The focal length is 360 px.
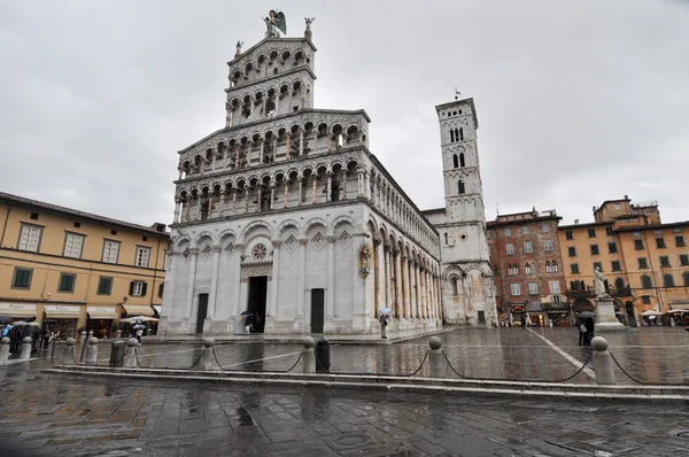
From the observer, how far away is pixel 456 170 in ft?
159

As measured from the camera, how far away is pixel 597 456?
438cm

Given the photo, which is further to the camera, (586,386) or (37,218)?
(37,218)

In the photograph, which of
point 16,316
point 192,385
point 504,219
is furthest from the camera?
point 504,219

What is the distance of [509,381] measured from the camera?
318 inches

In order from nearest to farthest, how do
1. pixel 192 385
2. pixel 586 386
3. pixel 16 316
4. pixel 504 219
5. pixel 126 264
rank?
pixel 586 386, pixel 192 385, pixel 16 316, pixel 126 264, pixel 504 219

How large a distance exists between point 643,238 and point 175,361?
5048 cm

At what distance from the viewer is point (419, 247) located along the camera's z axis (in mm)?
36812

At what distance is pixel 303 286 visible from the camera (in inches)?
895

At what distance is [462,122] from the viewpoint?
1956 inches

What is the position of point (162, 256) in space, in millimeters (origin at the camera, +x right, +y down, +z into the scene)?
(-18007, 2783, 35625)

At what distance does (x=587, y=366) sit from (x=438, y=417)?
668 cm

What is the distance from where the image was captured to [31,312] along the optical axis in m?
25.6

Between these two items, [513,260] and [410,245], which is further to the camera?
[513,260]

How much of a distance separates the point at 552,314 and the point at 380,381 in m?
44.1

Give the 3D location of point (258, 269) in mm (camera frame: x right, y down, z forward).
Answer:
(-5847, 2786, 24609)

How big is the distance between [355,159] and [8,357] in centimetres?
2064

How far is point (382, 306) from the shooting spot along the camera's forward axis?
23.8 metres

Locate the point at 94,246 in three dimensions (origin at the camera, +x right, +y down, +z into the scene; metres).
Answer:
(-20.82, 1.48, 30.02)

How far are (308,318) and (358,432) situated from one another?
17044 mm

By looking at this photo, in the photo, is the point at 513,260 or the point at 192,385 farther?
the point at 513,260

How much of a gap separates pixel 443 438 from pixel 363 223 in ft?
56.6

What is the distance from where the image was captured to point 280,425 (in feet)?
19.5
